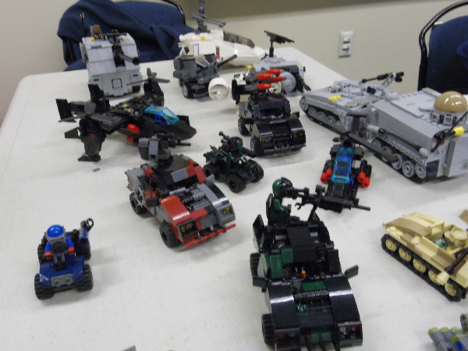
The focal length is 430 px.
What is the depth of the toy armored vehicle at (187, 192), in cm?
39.9
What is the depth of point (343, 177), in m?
0.44
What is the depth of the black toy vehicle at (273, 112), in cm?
53.6
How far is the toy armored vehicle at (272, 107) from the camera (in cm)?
53.6
